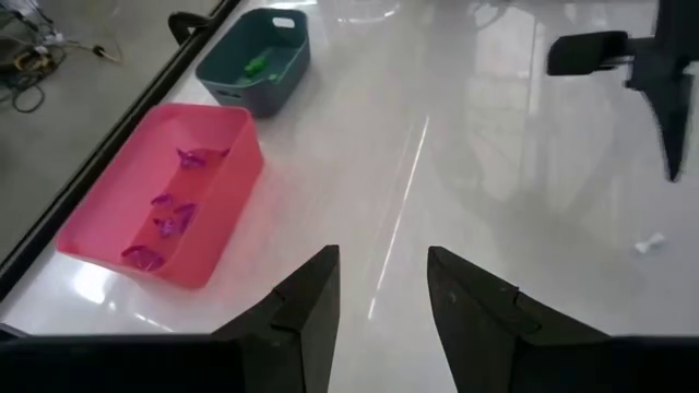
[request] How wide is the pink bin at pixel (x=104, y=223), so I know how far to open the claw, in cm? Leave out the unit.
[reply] 13.7
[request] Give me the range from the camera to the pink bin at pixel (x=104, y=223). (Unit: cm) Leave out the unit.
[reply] 34.3
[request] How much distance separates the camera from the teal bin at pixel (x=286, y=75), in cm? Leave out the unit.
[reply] 43.7
